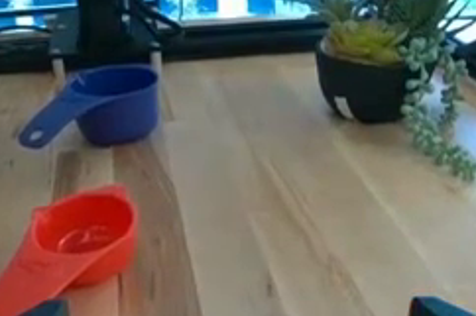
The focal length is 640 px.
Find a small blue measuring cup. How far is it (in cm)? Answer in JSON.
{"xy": [119, 124], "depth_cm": 51.4}
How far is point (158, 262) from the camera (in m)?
0.382
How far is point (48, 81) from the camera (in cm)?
68.2
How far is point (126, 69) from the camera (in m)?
0.556
